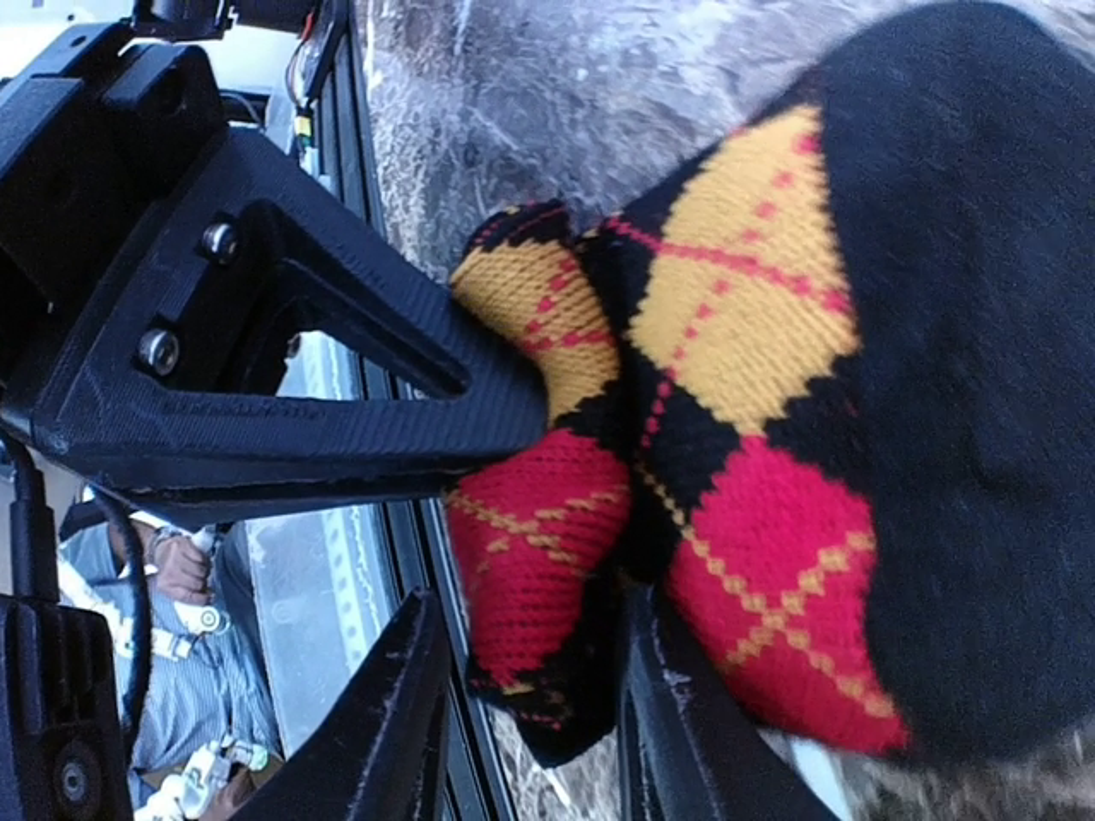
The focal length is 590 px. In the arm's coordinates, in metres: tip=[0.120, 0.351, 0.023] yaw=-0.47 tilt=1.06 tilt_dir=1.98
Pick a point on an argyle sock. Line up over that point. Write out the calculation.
Argyle sock: at (538, 520)
Where the gripper would land: (538, 620)
Gap right in the image ~ 0.001 m
Gap up in the image ~ 0.015 m
Image right, in the arm's axes = (cos(yaw), sin(yaw)) = (cos(-0.47), sin(-0.47)) = (0.892, -0.453)
Image up, in the arm's axes = (-sin(yaw), cos(yaw)) = (0.453, 0.892)
Move = gap right * image right + gap up * image up = 0.001 * (0.892, -0.453) + 0.015 * (0.453, 0.892) = (0.008, 0.013) m
New position = tip + move = (0.120, 0.351) + (0.008, 0.013) = (0.128, 0.364) m
Length of the move = sqrt(0.008**2 + 0.013**2) = 0.015 m
Lined up to begin with (within 0.02 m)? 0.015 < 0.02, so yes
